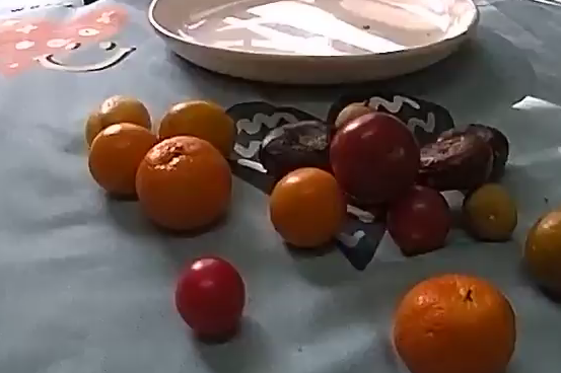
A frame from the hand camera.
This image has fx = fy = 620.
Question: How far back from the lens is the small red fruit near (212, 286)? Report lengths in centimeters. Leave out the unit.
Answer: 23.6

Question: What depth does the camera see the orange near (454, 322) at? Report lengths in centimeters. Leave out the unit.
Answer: 20.4

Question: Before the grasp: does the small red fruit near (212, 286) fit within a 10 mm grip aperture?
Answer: nope

